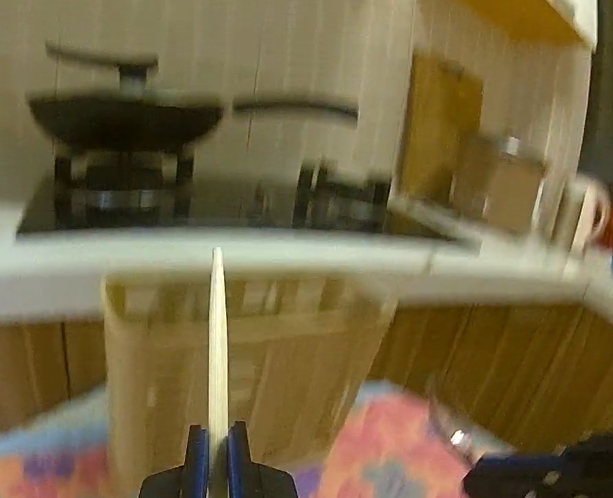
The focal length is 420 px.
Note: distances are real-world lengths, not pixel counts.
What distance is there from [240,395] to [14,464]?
0.611 ft

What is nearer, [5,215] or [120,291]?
[120,291]

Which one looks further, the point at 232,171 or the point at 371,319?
the point at 232,171

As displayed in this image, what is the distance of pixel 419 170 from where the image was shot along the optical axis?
1220 mm

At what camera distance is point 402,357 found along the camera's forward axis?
0.623 m

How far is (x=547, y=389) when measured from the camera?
95.8cm

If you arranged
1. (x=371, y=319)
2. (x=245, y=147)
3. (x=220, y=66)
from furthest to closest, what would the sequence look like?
(x=245, y=147), (x=220, y=66), (x=371, y=319)

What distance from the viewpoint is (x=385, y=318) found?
28.4 centimetres

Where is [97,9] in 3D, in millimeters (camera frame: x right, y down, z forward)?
(-404, -547, 729)

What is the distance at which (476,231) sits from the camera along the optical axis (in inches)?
37.63

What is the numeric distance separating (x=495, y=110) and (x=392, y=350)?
1152 millimetres

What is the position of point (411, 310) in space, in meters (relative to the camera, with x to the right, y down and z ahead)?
(0.152, 0.083, 0.589)

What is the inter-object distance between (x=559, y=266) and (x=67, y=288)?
3.135 feet

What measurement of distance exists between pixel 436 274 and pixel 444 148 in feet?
2.683

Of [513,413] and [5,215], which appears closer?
[5,215]

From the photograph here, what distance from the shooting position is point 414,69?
114.4 centimetres

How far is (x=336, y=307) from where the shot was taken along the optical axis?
0.334m

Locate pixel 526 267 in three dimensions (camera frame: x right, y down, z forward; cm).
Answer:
(41.9, 1.5, 72.8)

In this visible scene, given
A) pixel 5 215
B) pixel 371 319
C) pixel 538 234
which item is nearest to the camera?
pixel 371 319

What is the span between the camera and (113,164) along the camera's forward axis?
0.598 m

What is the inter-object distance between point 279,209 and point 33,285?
401 mm

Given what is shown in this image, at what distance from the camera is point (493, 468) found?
177 mm

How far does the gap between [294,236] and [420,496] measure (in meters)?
0.340
